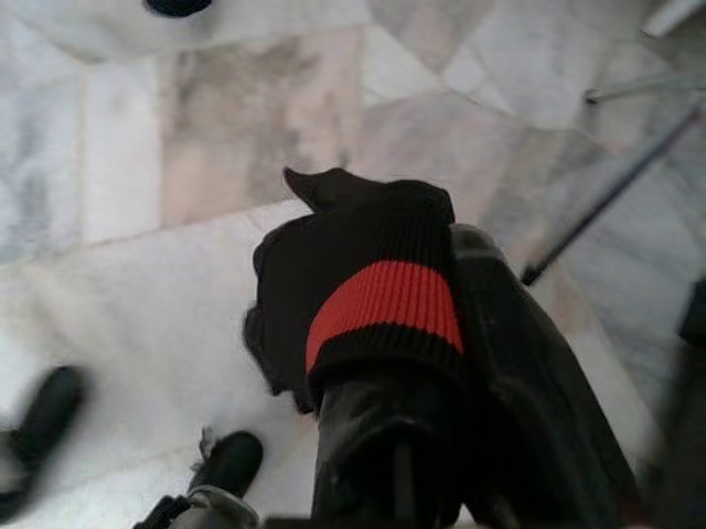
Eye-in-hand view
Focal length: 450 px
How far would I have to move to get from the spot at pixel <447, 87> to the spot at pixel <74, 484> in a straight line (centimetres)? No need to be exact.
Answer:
The actual distance between the spot at pixel <447, 87> and the spot at pixel <74, 484> is close to 86 centimetres.
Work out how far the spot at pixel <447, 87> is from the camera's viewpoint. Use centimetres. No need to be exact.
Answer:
The distance from the camera to the spot at pixel <447, 87> is 83 centimetres.
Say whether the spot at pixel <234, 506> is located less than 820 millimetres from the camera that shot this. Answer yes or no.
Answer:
Yes
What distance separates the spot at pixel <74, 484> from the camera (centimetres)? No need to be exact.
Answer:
Looking through the camera, the spot at pixel <74, 484> is about 58 centimetres away.
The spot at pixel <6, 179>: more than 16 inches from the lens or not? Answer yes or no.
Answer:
Yes
